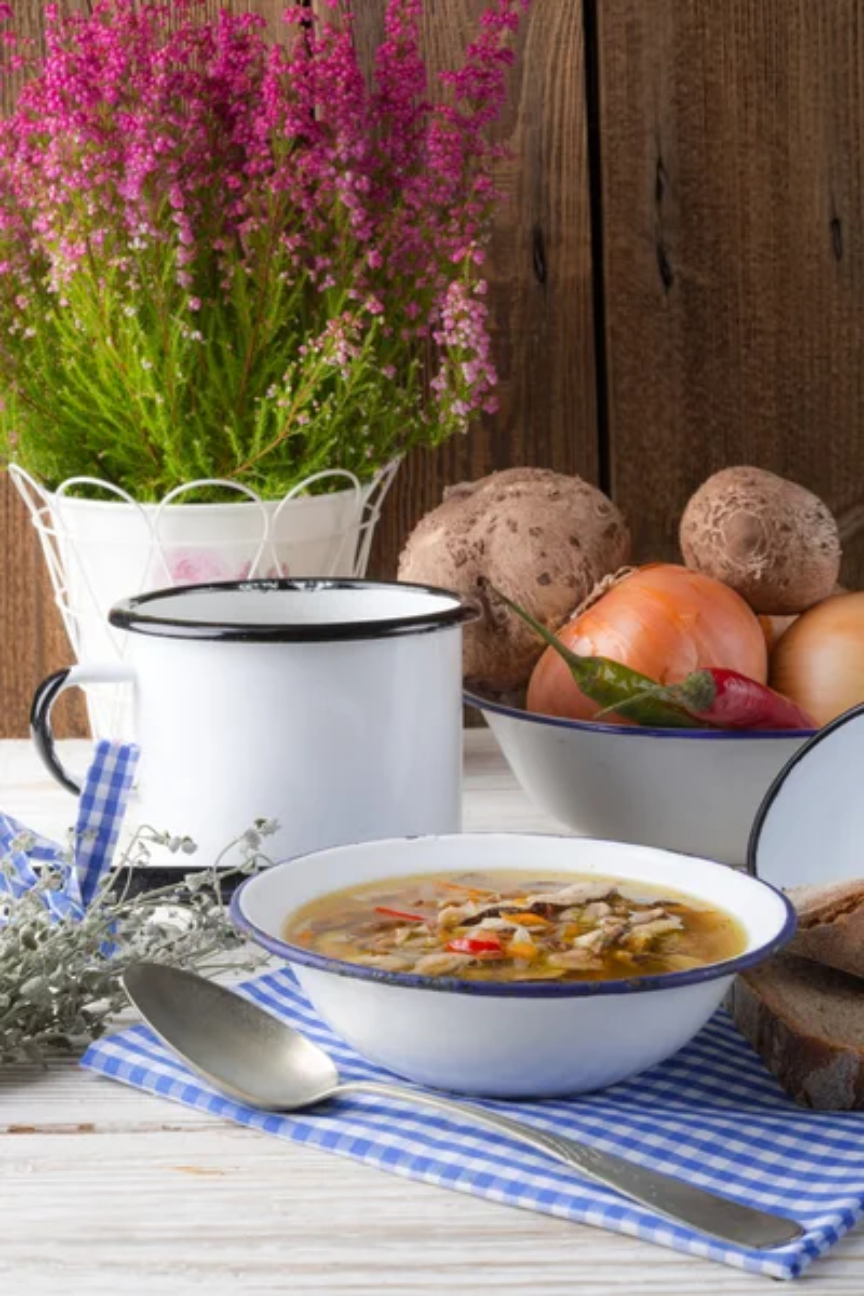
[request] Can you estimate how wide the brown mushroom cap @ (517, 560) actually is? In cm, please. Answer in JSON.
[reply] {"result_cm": 9.2}
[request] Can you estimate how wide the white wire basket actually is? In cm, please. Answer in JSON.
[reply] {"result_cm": 13.9}
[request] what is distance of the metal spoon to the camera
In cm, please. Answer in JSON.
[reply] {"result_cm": 75.6}
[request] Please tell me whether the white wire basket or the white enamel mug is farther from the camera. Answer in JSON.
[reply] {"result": "white wire basket"}
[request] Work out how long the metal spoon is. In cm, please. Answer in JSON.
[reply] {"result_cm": 20.4}
